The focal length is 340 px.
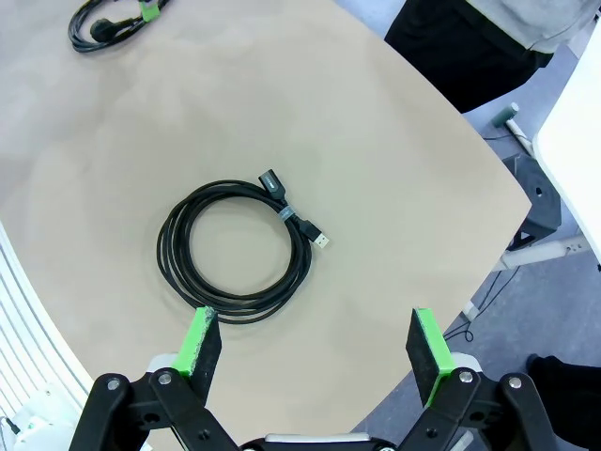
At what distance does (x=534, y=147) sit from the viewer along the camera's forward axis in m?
0.49

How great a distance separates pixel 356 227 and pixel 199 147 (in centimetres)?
20.8

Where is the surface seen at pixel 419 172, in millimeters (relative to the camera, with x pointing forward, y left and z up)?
(416, -151, 78)

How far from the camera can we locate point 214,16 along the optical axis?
431 millimetres

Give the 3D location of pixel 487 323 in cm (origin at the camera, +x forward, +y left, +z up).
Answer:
(129.1, -80.9, -39.3)

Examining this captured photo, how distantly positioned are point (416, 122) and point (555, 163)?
298 mm

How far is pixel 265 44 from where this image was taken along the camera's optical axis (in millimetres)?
428

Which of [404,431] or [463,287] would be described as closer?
[463,287]

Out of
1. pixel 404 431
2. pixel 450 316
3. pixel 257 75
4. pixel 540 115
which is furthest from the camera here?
pixel 540 115

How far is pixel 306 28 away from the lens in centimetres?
44.4

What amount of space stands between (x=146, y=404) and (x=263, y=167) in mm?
328

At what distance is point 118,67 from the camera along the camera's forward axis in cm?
39.4

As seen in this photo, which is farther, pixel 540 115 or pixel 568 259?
pixel 540 115

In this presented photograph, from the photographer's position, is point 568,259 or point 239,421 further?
point 568,259

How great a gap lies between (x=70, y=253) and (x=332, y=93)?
0.39m

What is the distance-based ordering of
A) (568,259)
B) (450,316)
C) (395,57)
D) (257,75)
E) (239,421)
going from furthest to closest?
(568,259)
(395,57)
(257,75)
(450,316)
(239,421)

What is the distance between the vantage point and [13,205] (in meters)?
0.34

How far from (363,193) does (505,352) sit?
1349 mm

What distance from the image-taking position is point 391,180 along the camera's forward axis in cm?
40.7

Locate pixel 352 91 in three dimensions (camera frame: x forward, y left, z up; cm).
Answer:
(42.8, -6.9, 19.0)

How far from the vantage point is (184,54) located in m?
0.41

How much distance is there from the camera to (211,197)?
362 mm

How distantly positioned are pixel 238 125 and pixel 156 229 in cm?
15.8
